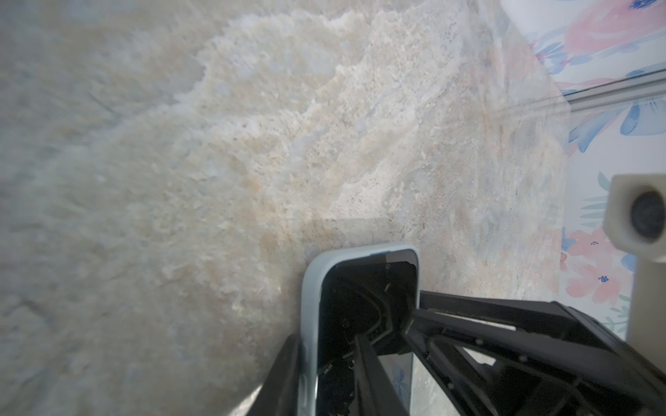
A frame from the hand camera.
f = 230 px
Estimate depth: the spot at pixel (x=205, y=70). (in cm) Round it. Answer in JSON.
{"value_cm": 7}
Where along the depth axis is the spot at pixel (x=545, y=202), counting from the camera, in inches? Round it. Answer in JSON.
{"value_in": 14}
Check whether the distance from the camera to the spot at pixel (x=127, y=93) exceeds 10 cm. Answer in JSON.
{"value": false}
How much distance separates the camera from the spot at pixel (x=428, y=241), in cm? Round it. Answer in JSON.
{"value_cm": 16}
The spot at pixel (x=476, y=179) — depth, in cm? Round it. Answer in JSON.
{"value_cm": 20}
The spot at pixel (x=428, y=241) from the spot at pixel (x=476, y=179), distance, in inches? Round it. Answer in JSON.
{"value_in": 3}
